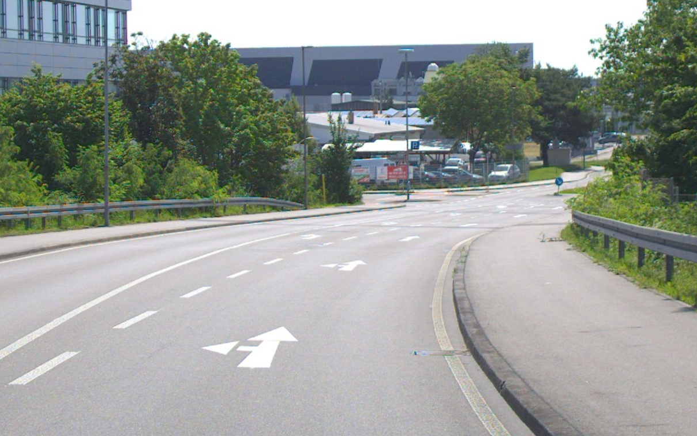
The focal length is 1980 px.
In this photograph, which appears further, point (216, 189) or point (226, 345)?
point (216, 189)

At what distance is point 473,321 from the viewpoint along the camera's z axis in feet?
72.7

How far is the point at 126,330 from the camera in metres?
20.0

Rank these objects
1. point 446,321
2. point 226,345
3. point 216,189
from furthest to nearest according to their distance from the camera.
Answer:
point 216,189 → point 446,321 → point 226,345

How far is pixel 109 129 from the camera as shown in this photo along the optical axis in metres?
70.9

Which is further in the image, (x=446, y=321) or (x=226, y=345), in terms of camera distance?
(x=446, y=321)

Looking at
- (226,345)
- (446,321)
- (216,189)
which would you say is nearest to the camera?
(226,345)

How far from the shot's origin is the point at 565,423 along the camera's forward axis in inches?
469

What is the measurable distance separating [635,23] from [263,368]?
5422 cm

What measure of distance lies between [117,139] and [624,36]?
1830 cm

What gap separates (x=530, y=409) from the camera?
13384 millimetres

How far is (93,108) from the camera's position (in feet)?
227

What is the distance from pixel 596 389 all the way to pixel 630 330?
501 centimetres

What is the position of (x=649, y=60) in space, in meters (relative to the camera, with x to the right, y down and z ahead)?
(9.76, -5.05, 64.55)

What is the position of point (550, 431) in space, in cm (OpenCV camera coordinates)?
(123, 129, 1210)

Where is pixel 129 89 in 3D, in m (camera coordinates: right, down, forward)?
(-7.90, -4.61, 71.11)

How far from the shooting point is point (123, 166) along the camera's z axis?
228 feet

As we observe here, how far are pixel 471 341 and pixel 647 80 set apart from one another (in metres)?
46.3

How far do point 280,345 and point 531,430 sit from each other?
21.2 feet

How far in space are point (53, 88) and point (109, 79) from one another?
264cm

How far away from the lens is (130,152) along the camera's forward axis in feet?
238

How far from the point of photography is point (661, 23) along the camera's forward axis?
69.9 meters
